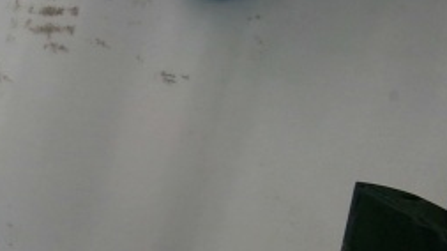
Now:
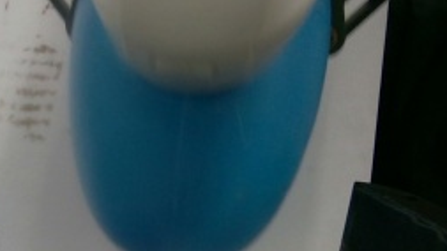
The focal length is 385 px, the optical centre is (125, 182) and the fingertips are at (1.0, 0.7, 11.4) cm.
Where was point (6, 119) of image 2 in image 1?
[22, 25]
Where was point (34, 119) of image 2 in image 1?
[56, 25]
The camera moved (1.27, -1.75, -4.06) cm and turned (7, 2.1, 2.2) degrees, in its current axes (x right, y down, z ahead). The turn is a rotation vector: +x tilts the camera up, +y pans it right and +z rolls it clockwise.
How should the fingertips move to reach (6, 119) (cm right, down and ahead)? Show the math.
In image 1: (22, 25)
Lens distortion: small
Corrected for the turn = (22, 25) rotated by (-7, -2.1, -2.2) degrees = (6, 80)
Parallax in y = 80 − 119 = -39 px
Pixels from centre = 80 − 182 = -102 px
Depth = (focal length × move down − pixels from centre × move ahead) / parallax = (385 × (-1.75) − (-102) × (-4.06)) / (-39) = (-673.75 − 414.12) / (-39) = -1087.87 / (-39) = 27.9 cm
Right of the camera = (x − centre x) × depth / focal length = (6 − 125) × 27.9 / 385 = -8.6 cm
Down from the camera = (y − centre y) × depth / focal length = (119 − 182) × 27.9 / 385 = -4.6 cm
From the fingertips = (right, down, depth) − fingertips = (-8.6, -4.6, 27.9) − (1.0, 0.7, 11.4) = (-9.6, -5.3, 16.5) cm
Is that point where the fingertips would close? no
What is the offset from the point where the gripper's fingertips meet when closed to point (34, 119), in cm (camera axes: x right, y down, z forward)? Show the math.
In image 1: (56, 25)
Lens distortion: small
Corrected for the turn = (56, 25) rotated by (-7, -2.1, -2.2) degrees = (40, 79)
Parallax in y = 79 − 119 = -40 px
Pixels from centre = 79 − 182 = -103 px
Depth = (focal length × move down − pixels from centre × move ahead) / parallax = (385 × (-1.75) − (-103) × (-4.06)) / (-40) = (-673.75 − 418.18) / (-40) = -1091.93 / (-40) = 27.3 cm
Right of the camera = (x − centre x) × depth / focal length = (34 − 125) × 27.3 / 385 = -6.5 cm
Down from the camera = (y − centre y) × depth / focal length = (119 − 182) × 27.3 / 385 = -4.5 cm
From the fingertips = (right, down, depth) − fingertips = (-6.5, -4.5, 27.3) − (1.0, 0.7, 11.4) = (-7.5, -5.2, 15.9) cm
Is that point where the fingertips would close? no
